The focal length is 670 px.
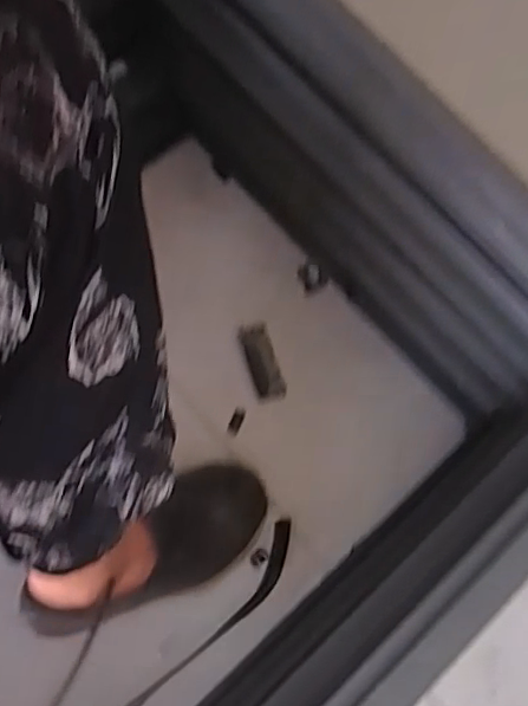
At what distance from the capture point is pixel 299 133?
0.655m

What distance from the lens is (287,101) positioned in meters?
0.636

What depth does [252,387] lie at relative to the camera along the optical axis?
2.274ft

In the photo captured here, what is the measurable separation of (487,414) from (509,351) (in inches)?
3.11

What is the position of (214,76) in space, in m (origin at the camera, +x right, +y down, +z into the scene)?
(-0.052, -0.255, 0.688)

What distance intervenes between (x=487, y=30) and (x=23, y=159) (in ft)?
3.977

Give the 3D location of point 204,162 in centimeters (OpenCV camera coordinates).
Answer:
(-7.0, -20.4, 78.9)

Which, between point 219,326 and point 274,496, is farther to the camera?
point 219,326

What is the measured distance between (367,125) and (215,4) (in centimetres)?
17.4

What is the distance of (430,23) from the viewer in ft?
4.720

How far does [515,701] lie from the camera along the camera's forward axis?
2.057 ft

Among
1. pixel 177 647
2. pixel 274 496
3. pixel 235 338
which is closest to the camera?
pixel 177 647

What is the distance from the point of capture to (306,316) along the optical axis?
2.392 ft

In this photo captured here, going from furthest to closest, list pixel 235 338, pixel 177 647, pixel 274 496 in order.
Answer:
pixel 235 338 → pixel 274 496 → pixel 177 647

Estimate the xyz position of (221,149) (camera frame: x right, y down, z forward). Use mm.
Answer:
(-50, -210, 762)

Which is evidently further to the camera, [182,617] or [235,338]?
[235,338]

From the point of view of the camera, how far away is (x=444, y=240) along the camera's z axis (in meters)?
0.606

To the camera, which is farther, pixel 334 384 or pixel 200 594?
pixel 334 384

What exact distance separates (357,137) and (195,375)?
260 mm

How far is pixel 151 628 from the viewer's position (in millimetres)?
575

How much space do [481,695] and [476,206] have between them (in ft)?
1.440

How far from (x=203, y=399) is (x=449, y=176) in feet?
0.957

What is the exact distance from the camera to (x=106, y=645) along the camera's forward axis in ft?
1.844
